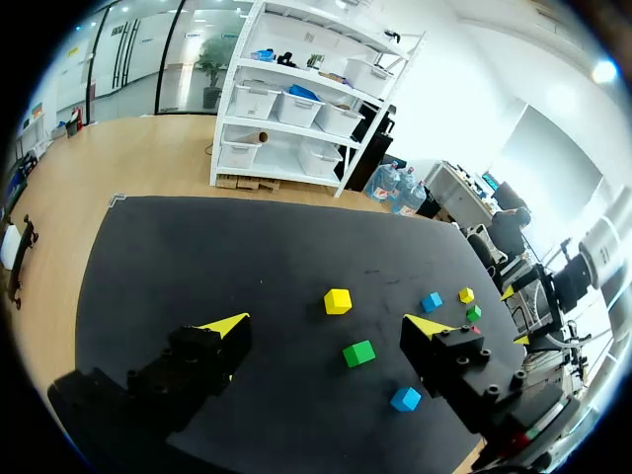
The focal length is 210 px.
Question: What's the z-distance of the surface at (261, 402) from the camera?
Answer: 18.7 cm.

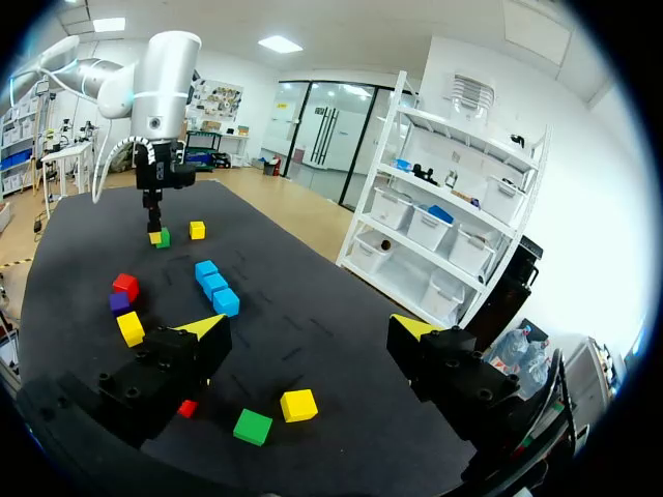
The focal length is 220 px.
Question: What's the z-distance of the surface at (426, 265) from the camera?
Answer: 178.6 cm.

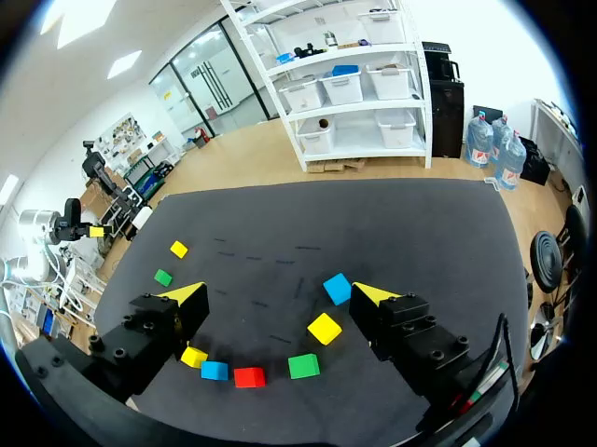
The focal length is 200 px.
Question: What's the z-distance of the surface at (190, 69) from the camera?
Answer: 263.8 cm.

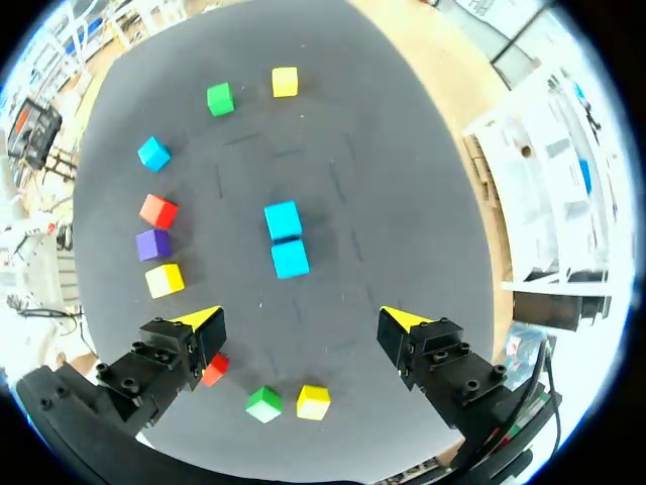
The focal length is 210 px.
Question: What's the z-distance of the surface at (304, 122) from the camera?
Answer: 24.2 cm.

